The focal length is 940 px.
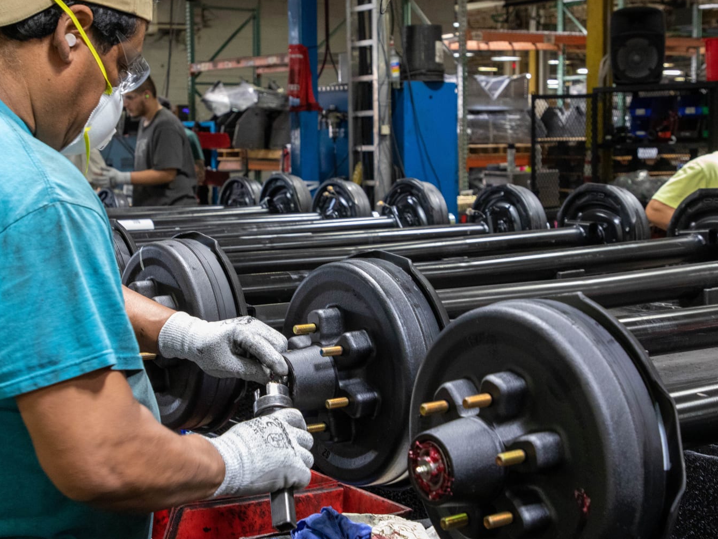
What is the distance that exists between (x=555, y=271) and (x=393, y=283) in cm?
182

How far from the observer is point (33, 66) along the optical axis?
129 centimetres

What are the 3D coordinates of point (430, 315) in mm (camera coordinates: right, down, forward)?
(161, 103, 2121)

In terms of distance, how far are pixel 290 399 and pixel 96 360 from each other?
792 mm

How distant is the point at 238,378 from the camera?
2.28m

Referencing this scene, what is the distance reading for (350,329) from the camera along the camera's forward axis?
221cm

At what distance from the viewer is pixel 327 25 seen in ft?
28.0

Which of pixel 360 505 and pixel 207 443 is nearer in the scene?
pixel 207 443

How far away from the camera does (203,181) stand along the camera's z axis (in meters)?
8.72

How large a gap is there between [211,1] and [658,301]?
1582 centimetres

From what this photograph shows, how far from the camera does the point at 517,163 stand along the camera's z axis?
13.2 metres

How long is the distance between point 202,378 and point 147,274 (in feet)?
1.53

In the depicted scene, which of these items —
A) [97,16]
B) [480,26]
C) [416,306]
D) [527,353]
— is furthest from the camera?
[480,26]

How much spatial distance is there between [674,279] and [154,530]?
6.08 feet

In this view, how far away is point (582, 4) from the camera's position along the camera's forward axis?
19.2 meters

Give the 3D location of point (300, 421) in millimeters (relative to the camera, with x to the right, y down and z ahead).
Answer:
(-104, 269, 1666)

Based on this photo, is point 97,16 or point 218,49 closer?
point 97,16

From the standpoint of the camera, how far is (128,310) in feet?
6.85

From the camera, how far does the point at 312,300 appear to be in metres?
2.34

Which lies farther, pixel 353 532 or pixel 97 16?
pixel 353 532

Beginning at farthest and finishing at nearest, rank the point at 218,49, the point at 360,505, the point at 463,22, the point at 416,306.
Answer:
the point at 218,49 → the point at 463,22 → the point at 360,505 → the point at 416,306

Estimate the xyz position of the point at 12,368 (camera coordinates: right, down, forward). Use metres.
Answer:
(-0.42, 0.12, 1.13)

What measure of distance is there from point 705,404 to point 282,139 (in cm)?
881
